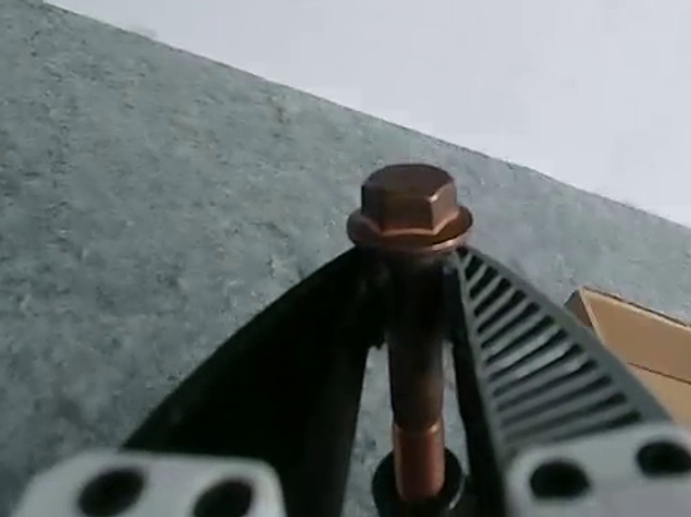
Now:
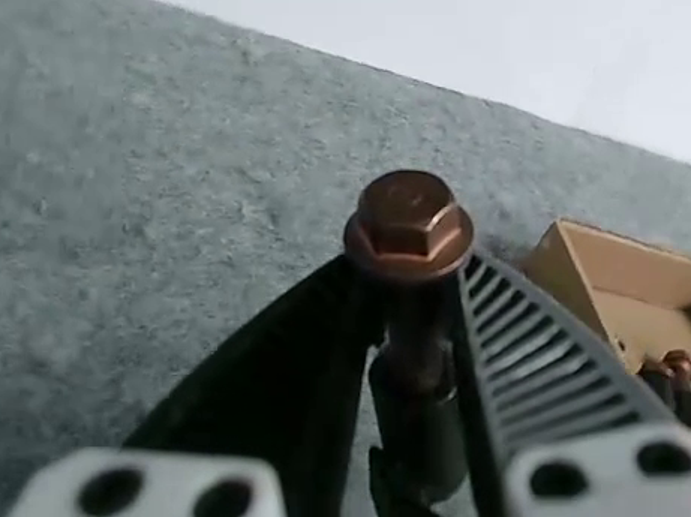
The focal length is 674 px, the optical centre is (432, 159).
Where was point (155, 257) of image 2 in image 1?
[187, 307]
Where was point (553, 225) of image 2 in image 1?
[575, 293]
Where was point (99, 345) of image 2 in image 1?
[130, 393]
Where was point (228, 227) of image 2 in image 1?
[258, 279]
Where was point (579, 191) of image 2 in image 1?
[600, 258]
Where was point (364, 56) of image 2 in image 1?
[393, 116]
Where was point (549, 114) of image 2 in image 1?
[571, 180]
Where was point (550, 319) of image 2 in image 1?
on the gripper
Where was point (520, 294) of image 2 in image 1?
on the gripper
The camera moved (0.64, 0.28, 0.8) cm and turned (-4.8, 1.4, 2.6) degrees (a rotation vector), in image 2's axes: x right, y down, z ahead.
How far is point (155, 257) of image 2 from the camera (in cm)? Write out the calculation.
Same point in image 1: (187, 307)
Lens distortion: small
Corrected for the turn = (187, 307) rotated by (4.8, -1.4, -2.6) degrees = (178, 261)
Disparity in x = 178 - 155 = 23 px
Pixels from centre = 178 - 432 = -254 px
Depth = (focal length · move right - pixels from centre · move ahead) / disparity = (674 · 0.64 - (-254) · 0.8) / 23 = (431.36 - (-203.2)) / 23 = 634.56 / 23 = 27.6 cm
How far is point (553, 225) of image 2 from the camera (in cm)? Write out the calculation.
Same point in image 1: (575, 293)
Lens distortion: small
Corrected for the turn = (575, 293) rotated by (4.8, -1.4, -2.6) degrees = (561, 229)
Disparity in x = 561 - 553 = 8 px, too small to triangulate
Estimated depth ≈ 38.7 cm
